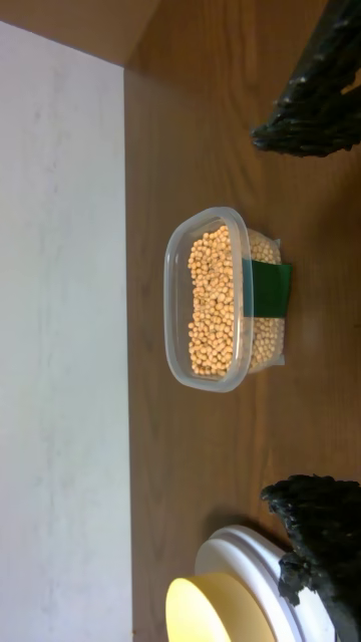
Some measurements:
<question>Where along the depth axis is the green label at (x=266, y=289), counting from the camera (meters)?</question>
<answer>0.268 m.</answer>
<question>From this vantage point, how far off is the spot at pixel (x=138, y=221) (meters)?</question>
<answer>0.578 m.</answer>
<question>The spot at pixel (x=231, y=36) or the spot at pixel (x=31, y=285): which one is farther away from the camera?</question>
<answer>The spot at pixel (x=31, y=285).</answer>
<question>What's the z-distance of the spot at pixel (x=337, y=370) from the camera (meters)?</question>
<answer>0.258 m.</answer>
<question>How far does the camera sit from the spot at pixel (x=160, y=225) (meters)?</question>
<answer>0.509 m.</answer>
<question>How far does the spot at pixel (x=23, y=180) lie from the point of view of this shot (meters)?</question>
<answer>0.546 m.</answer>
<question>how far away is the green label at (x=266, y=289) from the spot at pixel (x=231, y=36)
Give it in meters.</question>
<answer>0.318 m.</answer>
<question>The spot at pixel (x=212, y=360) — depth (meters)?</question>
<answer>0.309 m.</answer>
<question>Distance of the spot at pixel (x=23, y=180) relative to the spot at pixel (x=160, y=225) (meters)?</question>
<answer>0.253 m.</answer>
